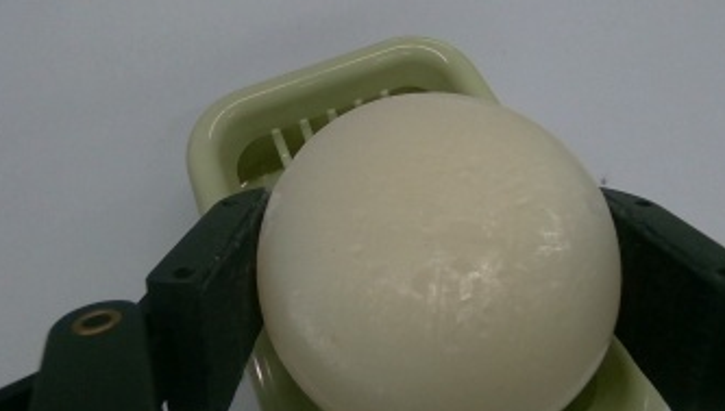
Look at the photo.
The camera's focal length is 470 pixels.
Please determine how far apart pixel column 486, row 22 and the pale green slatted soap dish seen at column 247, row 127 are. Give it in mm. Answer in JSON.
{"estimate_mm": 107}
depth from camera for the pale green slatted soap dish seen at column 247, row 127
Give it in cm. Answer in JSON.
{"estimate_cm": 13.3}
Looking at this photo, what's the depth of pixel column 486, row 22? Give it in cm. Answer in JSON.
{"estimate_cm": 18.2}
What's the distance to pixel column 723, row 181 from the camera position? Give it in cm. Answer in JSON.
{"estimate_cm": 15.5}
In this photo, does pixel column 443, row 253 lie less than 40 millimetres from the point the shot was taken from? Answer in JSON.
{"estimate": false}
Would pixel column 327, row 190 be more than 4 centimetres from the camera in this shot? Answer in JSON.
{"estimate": true}
